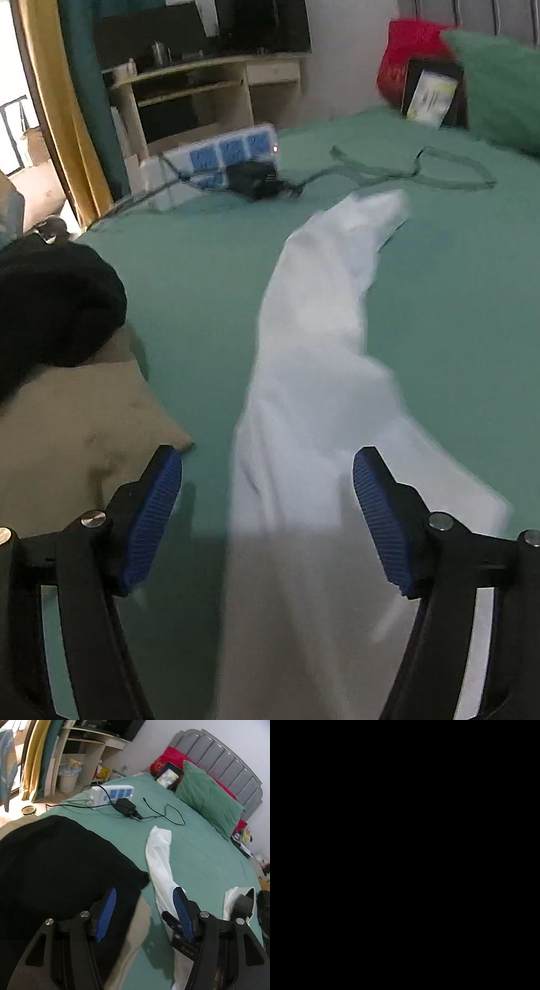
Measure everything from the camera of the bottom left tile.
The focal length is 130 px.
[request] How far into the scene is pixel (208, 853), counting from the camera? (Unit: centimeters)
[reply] 52.1 cm
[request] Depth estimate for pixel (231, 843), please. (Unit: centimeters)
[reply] 92.4 cm
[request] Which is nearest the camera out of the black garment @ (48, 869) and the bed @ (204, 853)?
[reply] the black garment
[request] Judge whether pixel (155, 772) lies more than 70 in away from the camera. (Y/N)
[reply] N
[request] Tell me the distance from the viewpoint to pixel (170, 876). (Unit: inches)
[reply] 11.3 in
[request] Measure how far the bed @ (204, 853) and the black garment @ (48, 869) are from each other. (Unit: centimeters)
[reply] 55.1 cm
